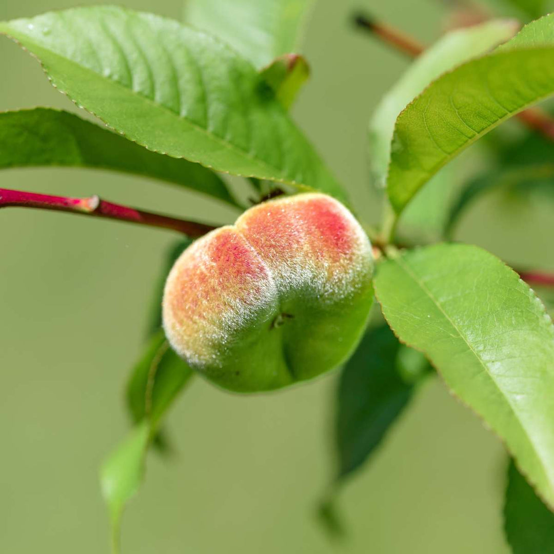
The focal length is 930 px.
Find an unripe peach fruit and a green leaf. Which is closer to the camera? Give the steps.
Unripe peach fruit: at (272, 295), depth ≈ 16.8 cm
Green leaf: at (369, 406), depth ≈ 24.2 cm
Compare the depths: 16.8 < 24.2
Answer: unripe peach fruit
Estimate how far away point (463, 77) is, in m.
0.157
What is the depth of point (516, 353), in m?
0.157
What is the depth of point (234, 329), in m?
0.168
